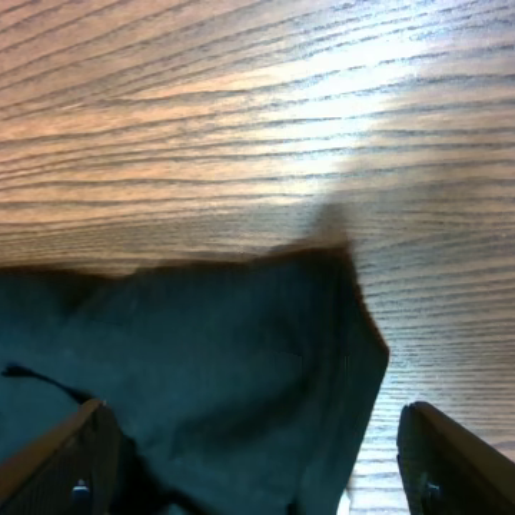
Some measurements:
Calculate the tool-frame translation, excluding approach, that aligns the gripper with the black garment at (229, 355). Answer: Move the gripper 0.011m to the left and 0.043m down.
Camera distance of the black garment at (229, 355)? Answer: Roughly 0.186m.
